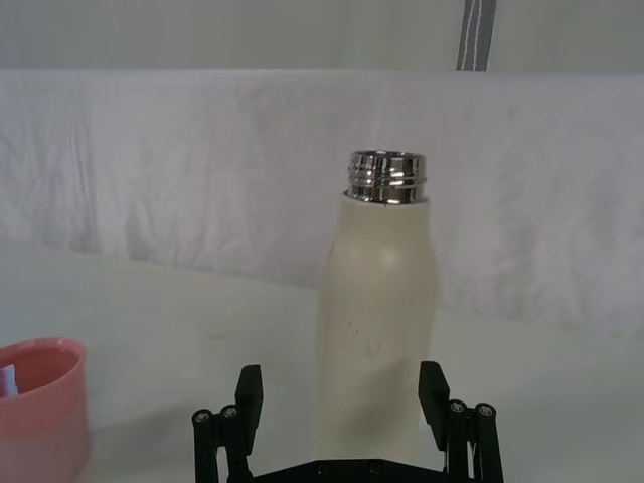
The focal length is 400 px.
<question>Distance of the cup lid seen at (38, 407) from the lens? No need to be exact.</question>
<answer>about 9 in</answer>
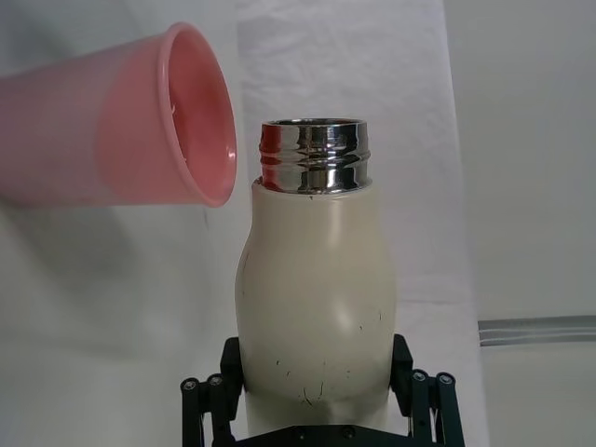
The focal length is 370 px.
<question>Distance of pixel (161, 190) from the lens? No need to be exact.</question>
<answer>about 5 in</answer>
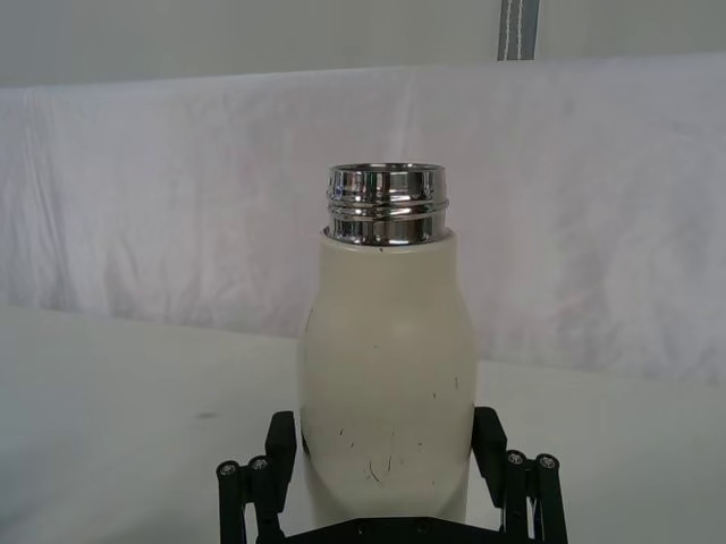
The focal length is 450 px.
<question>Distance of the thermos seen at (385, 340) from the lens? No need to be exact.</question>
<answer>about 5 in</answer>
